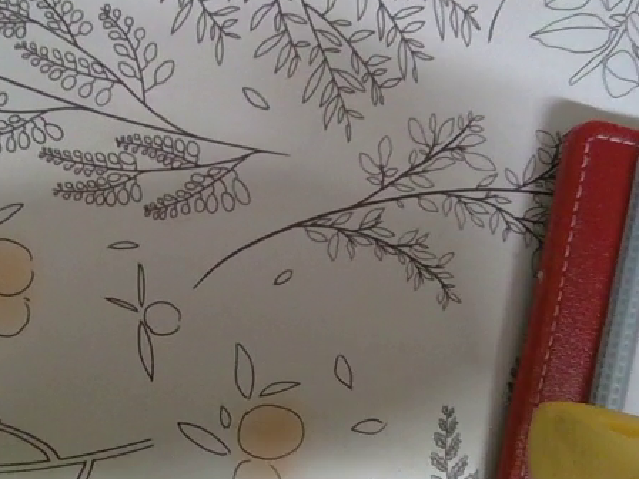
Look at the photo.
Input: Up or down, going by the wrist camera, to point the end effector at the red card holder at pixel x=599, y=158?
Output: up
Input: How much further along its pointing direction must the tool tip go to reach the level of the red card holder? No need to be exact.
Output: 3 centimetres
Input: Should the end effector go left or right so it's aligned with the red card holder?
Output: right
